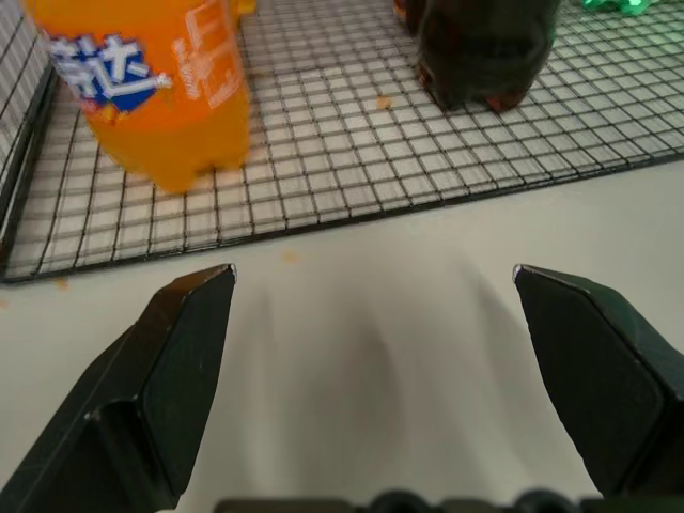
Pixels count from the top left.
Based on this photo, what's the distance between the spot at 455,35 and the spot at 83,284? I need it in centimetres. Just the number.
18.0
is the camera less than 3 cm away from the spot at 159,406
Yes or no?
No.
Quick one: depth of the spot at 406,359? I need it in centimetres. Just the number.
13.3
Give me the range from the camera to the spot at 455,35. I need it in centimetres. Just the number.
17.9
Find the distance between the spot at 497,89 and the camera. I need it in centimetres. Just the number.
19.1
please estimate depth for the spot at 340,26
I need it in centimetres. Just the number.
27.1
